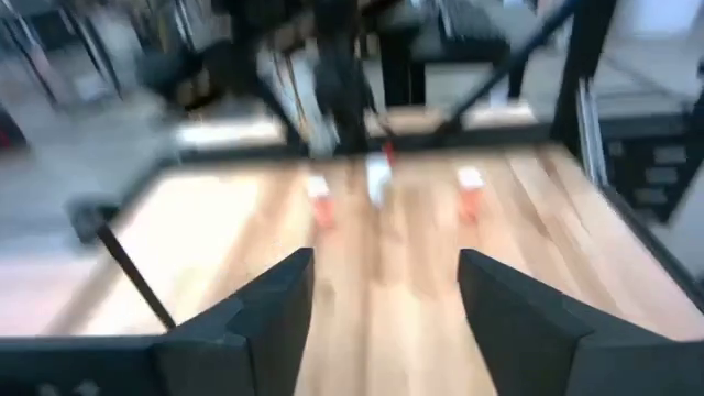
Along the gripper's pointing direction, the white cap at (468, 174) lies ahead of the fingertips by 35.0 cm.
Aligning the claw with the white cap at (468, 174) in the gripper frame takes 13.5 cm to the right and 6.9 cm down.
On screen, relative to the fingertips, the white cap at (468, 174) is higher.
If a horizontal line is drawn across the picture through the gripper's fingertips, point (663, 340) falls below it.
